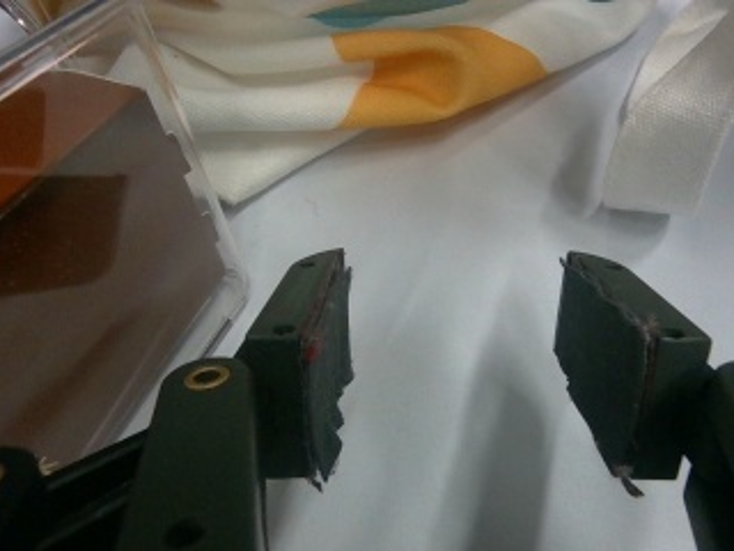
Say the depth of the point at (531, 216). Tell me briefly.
About 5.9 inches.
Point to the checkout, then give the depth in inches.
No checkout in view, so I can't say.
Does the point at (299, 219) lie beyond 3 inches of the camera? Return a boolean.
True
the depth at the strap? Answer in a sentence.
It's about 4.2 inches away.
